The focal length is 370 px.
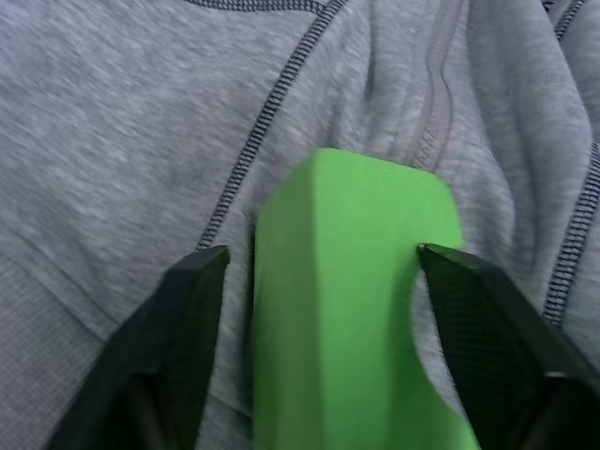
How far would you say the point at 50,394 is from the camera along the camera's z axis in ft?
0.295

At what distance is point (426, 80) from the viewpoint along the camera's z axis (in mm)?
139

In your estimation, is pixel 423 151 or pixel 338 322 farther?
pixel 423 151

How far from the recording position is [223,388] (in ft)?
0.330

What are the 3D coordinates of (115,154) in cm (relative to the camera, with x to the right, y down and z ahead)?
(-5.3, -2.1, 10.9)

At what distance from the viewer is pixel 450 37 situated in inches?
6.30

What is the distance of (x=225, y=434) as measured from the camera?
0.099 m

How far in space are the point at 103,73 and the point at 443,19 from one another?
141 mm

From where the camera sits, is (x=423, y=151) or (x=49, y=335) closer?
(x=49, y=335)

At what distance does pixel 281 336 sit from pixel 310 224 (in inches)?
1.14

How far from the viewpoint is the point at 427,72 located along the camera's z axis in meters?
0.142

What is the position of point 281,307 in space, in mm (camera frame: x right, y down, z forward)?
(-3, 22, 96)

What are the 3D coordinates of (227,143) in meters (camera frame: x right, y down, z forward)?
(-0.022, -0.027, 0.122)

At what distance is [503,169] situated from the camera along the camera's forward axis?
0.435 feet

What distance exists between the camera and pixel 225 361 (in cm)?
10.2

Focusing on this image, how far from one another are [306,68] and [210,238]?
0.065 metres

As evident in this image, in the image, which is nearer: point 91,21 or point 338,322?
point 338,322

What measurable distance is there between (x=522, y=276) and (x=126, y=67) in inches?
5.64

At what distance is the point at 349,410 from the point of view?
0.252 ft
